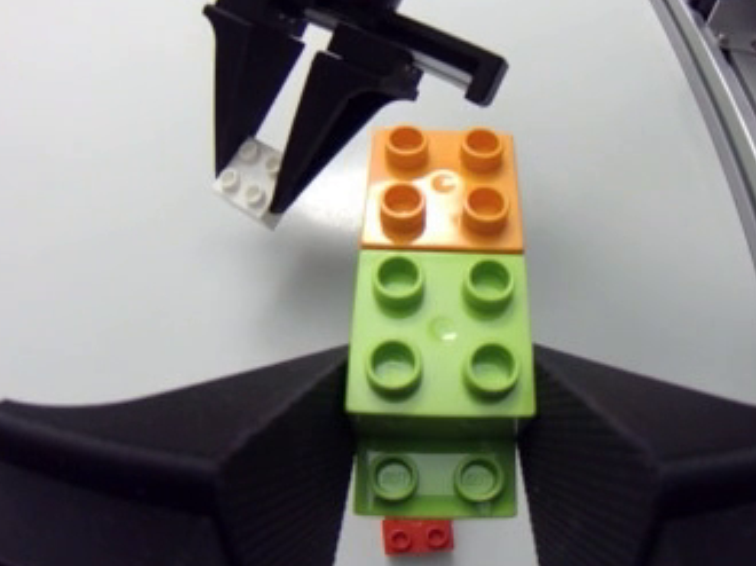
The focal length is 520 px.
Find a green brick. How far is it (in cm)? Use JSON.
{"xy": [441, 367], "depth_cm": 8.7}
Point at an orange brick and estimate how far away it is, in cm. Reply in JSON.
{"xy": [441, 175], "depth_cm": 11.4}
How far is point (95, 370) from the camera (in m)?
0.245
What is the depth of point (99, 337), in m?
0.256
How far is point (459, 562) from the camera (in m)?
0.211
